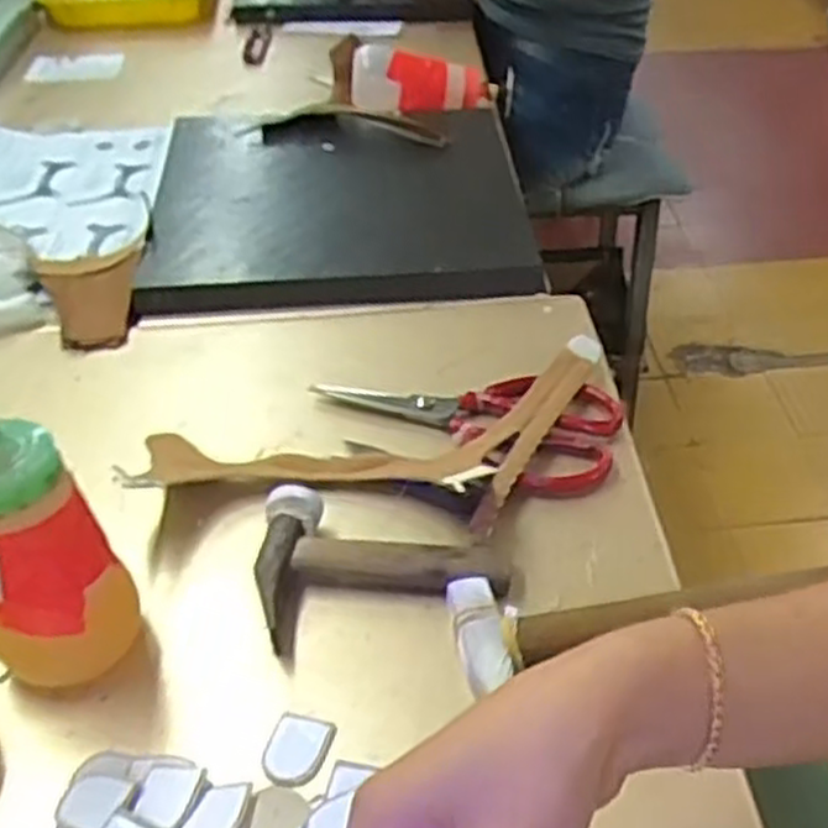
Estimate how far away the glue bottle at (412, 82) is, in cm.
96.6
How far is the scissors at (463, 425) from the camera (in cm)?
60.1
